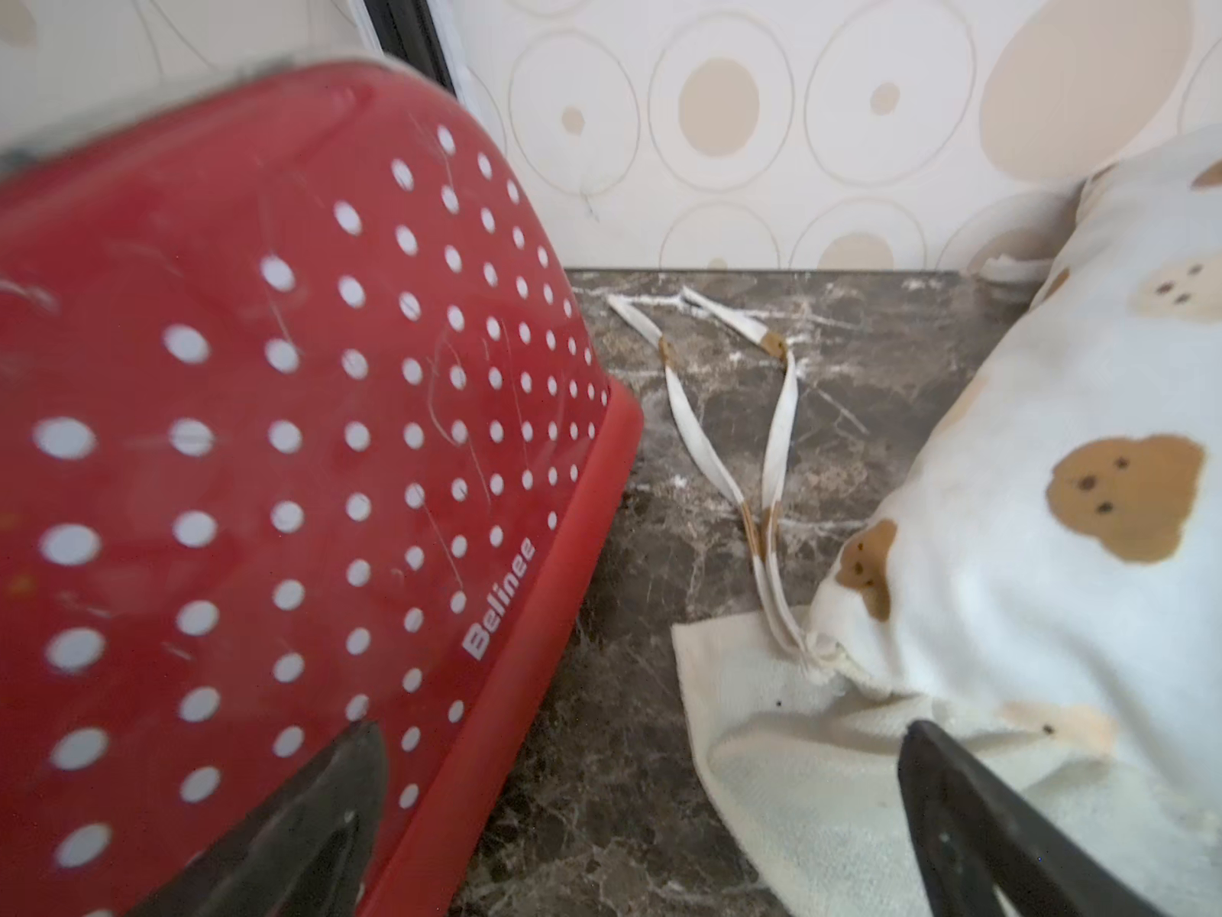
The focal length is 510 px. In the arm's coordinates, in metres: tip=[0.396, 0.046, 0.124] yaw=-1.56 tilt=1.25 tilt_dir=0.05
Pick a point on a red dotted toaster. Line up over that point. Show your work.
Red dotted toaster: pixel (231, 477)
Going straight down, the gripper lands at: (682, 858)
Offset right in the image ~ -0.082 m
Offset up in the image ~ 0.041 m
Image right, in the arm's axes = (cos(yaw), sin(yaw)) = (cos(-1.56), sin(-1.56)) = (0.011, -1.000)
Image up, in the arm's axes = (-sin(yaw), cos(yaw)) = (1.000, 0.011)
Move = offset right * image right + offset up * image up = -0.082 * (0.011, -1.000) + 0.041 * (1.000, 0.011) = (0.040, 0.082) m
Goal = tip + move = (0.396, 0.046) + (0.040, 0.082) = (0.436, 0.128) m
Length of the move = sqrt(0.040**2 + 0.082**2) = 0.091 m
Lined up already (within 0.02 m)? 0.091 >= 0.02, so no
